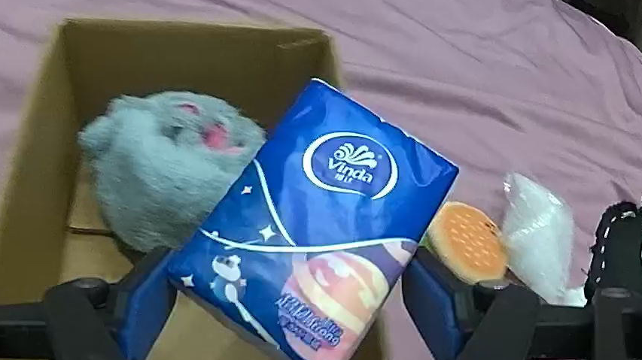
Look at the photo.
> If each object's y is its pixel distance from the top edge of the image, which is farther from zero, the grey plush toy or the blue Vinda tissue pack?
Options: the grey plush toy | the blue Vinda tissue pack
the blue Vinda tissue pack
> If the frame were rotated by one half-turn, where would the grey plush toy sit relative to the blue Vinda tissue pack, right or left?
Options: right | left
right
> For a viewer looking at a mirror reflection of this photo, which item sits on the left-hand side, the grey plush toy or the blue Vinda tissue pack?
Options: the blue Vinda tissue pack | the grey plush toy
the blue Vinda tissue pack
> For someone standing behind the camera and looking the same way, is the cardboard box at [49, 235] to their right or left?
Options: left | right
left
